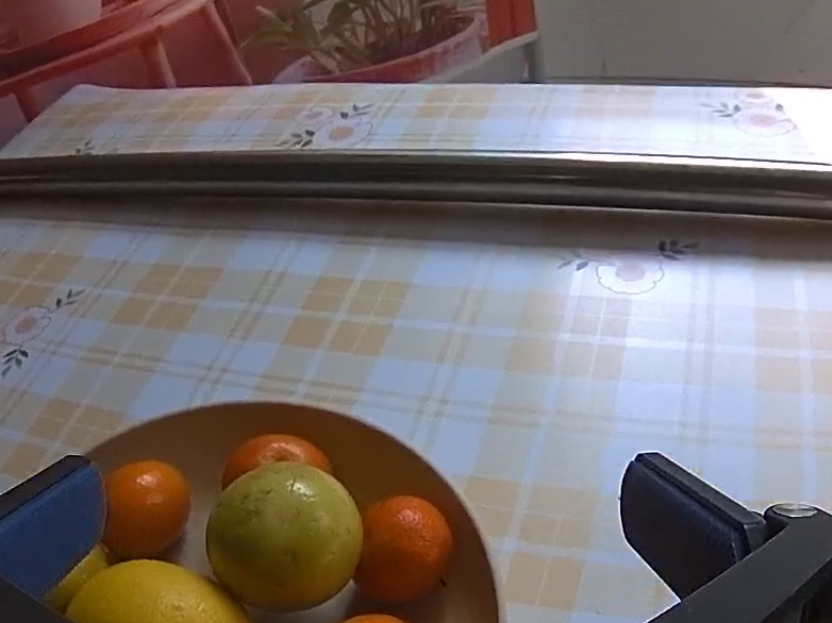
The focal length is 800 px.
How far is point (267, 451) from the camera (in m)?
0.277
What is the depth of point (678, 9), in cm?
133.6
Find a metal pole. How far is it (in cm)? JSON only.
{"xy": [508, 175], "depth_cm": 40.3}
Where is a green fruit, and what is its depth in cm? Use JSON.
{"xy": [284, 537], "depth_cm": 22.2}
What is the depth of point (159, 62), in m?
1.022
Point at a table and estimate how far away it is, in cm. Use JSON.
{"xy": [508, 340], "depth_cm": 34.5}
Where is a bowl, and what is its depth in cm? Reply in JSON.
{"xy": [473, 589], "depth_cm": 23.7}
